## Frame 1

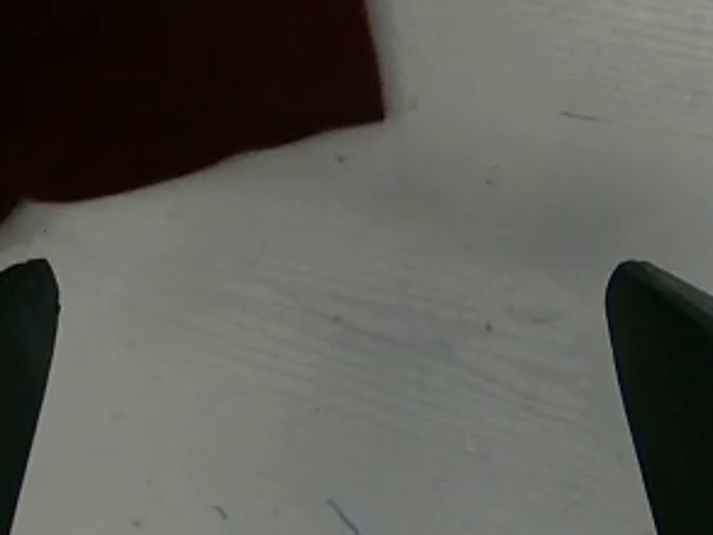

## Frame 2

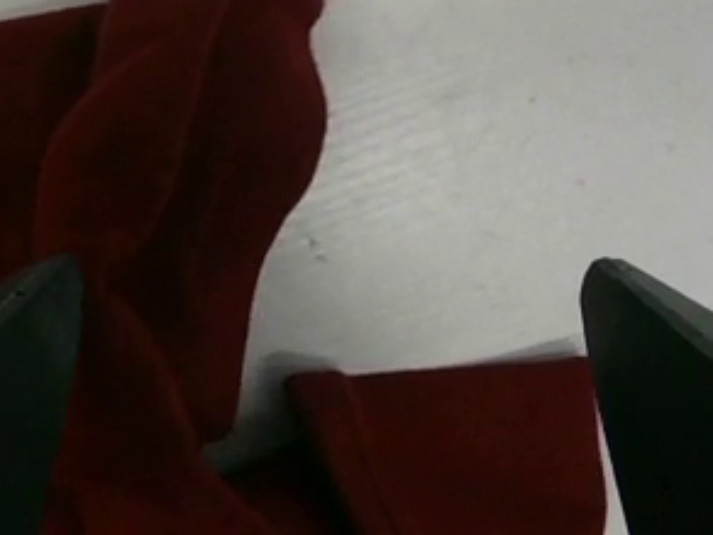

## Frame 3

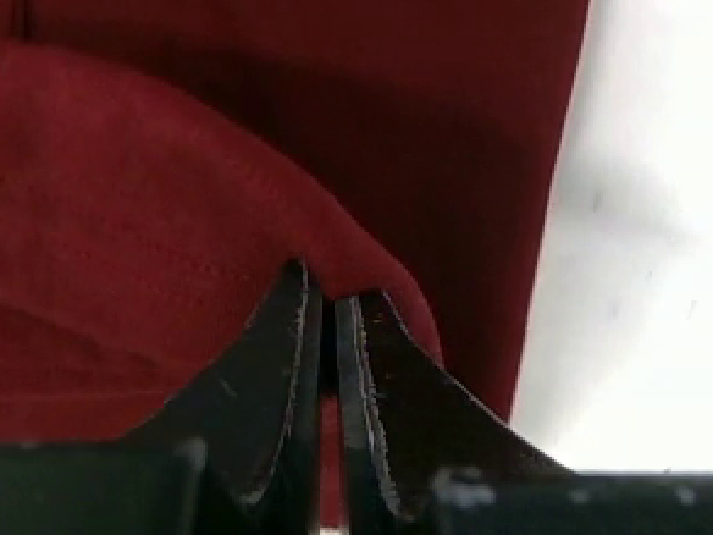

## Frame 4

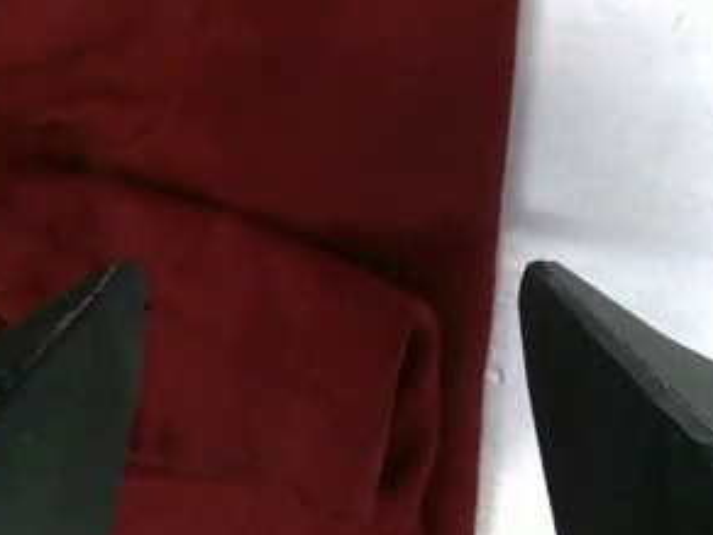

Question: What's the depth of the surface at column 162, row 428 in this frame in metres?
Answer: 0.21 metres

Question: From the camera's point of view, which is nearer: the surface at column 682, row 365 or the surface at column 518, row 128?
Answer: the surface at column 682, row 365

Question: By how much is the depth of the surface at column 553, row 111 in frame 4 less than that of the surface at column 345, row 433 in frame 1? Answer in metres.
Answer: 0.12 metres

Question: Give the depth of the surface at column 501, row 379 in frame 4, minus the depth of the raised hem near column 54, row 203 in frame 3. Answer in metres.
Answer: 0.03 metres

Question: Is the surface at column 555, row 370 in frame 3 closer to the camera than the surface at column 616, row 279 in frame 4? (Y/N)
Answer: N

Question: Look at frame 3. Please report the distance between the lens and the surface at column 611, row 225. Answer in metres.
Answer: 0.21 metres

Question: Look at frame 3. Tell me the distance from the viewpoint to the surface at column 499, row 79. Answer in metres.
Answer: 0.20 metres

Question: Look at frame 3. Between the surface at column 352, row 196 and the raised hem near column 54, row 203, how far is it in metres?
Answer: 0.06 metres

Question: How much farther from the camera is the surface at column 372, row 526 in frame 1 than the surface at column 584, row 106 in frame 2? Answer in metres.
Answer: 0.06 metres

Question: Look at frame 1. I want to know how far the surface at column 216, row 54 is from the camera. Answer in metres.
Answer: 0.29 metres

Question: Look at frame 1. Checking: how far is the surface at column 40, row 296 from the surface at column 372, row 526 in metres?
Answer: 0.18 metres

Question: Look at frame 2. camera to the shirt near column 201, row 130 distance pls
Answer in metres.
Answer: 0.18 metres

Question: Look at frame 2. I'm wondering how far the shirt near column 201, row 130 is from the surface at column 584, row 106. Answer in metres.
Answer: 0.11 metres

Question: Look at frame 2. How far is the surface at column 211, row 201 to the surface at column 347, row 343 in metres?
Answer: 0.07 metres

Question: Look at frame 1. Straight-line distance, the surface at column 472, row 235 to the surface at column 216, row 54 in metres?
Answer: 0.10 metres

